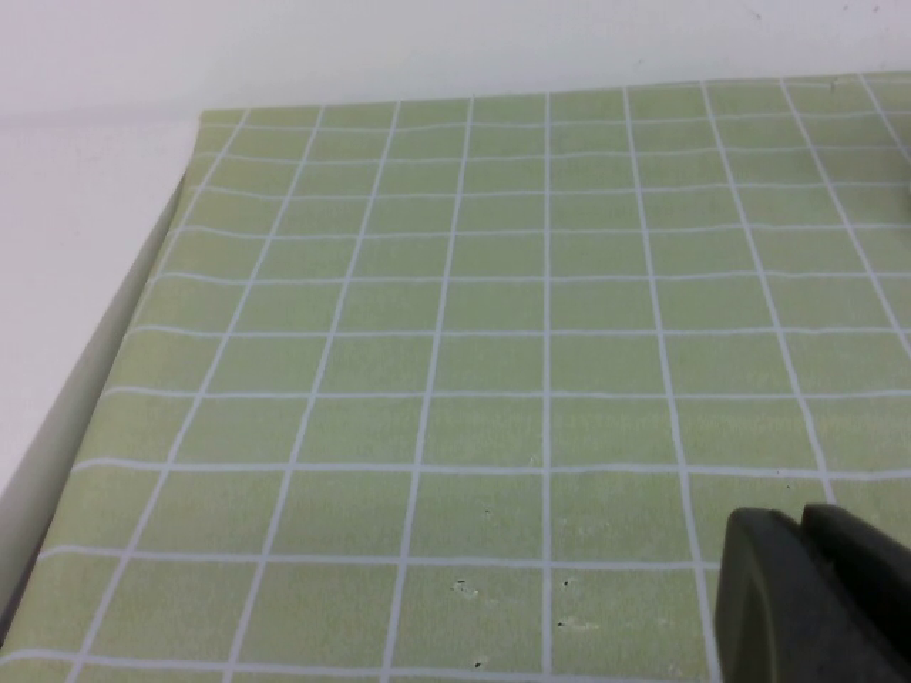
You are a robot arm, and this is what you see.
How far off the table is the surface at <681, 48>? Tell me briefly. It's 2.0 centimetres up.
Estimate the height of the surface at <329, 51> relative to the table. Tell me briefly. Its height is 3.5 centimetres.
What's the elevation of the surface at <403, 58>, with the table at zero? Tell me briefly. Its height is 2.7 centimetres.
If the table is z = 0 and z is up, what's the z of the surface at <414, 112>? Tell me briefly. Its height is 0.0 centimetres.
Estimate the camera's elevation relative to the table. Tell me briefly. It's 25.7 centimetres up.
